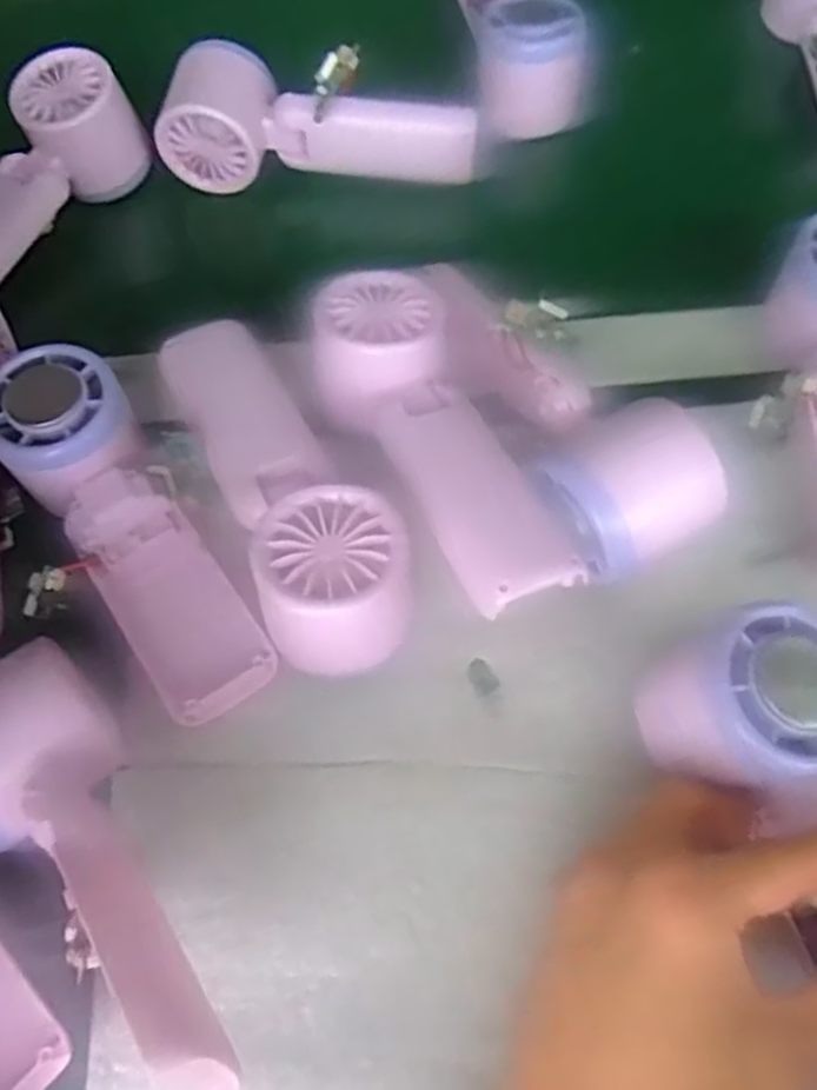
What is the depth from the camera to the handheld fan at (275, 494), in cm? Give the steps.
Edge pixels: (228, 320), (374, 668)
Actual size across the line of sight ≈ 14.8 cm
Size in pixels = sqrt((374 - 228)^2 + (668 - 320)^2) = 377 px
Focal length ≈ 860 px
Depth = focal length * actual size / size in pixels = 860 * 14.8 / 377 = 33.8 cm
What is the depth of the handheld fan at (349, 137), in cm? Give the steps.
Edge pixels: (165, 97), (472, 180)
Actual size across the line of sight ≈ 16.7 cm
Size in pixels = sqrt((472 - 165)^2 + (180 - 97)^2) = 318 px
Depth = focal length * actual size / size in pixels = 860 * 16.7 / 318 = 45.2 cm
